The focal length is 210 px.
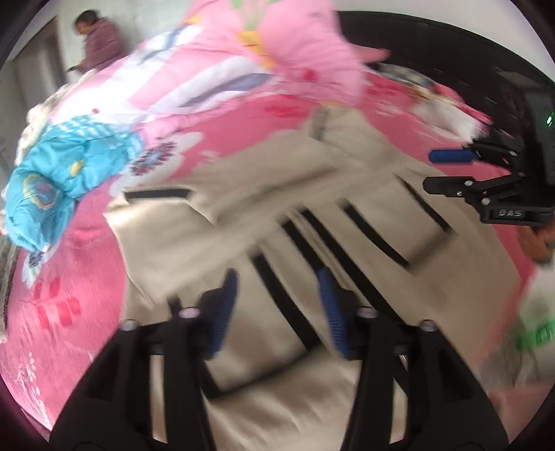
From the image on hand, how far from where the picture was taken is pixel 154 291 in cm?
19.0

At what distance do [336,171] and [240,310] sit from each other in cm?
21.1

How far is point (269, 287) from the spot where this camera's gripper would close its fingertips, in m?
0.07

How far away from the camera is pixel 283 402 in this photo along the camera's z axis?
0.396 feet

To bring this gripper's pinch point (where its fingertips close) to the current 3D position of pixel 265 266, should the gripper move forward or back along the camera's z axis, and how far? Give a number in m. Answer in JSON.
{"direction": "forward", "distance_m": 0.075}

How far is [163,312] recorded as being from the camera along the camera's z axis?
0.18 m

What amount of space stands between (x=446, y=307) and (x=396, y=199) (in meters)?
0.15

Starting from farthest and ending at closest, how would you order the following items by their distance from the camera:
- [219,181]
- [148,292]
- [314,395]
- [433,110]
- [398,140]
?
[433,110]
[398,140]
[219,181]
[148,292]
[314,395]

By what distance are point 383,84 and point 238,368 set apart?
86.2 cm

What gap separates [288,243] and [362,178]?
5.50 inches

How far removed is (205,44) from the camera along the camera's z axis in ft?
1.20

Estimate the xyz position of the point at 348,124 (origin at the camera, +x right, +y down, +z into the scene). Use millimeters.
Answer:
(131, -182, 359)

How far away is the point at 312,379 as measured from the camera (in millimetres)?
132

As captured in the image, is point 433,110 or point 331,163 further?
point 433,110

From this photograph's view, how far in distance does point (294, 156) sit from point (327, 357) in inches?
10.27

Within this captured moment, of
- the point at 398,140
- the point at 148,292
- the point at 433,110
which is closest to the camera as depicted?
the point at 148,292

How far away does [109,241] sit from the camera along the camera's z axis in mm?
239

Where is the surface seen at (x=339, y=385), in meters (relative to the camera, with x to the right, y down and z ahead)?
(0.047, 0.129, 0.125)

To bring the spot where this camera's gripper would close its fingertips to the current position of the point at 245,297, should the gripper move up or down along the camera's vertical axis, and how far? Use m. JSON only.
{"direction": "down", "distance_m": 0.036}

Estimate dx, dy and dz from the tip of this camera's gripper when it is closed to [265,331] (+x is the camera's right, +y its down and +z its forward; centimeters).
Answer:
(-1.1, 5.8, 3.2)

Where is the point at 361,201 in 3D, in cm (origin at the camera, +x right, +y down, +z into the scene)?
(10.1, -2.4, 24.6)

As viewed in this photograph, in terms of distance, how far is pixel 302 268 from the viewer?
0.20 meters

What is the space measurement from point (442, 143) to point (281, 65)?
48.0 cm

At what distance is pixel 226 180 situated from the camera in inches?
11.18

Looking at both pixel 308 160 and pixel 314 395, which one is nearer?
pixel 314 395

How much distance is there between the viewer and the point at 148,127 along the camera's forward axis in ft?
1.50

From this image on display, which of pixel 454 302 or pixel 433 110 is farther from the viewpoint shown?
pixel 433 110
